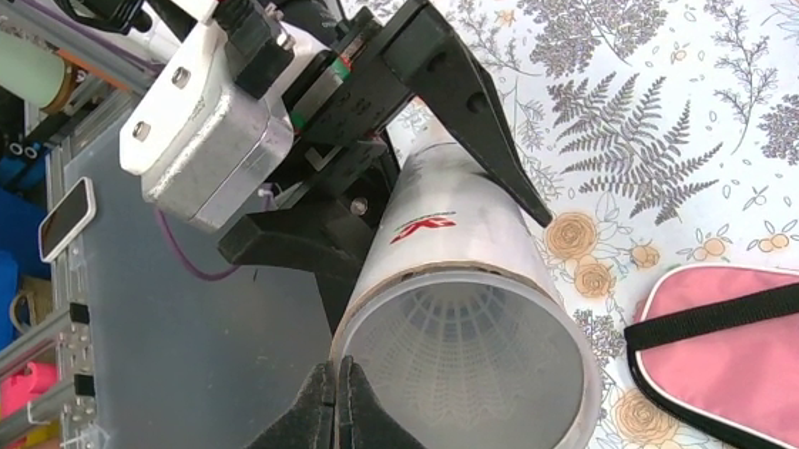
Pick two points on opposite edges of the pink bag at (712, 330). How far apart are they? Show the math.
Physical span ≈ 11.2 cm
Edge pixels: (712, 265), (712, 435)
Span in pixels = 435 − 265 = 170 px
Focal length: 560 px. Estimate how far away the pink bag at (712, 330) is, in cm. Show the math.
Distance from the camera = focal length × physical span ÷ span in pixels = 560 × 11.2 ÷ 170 = 36.9 cm
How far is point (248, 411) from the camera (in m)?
0.595
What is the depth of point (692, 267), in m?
0.379
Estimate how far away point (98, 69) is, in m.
0.760
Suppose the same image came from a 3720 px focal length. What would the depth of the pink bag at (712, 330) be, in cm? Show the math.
Distance from the camera = focal length × physical span ÷ span in pixels = 3720 × 11.2 ÷ 170 = 245.1 cm
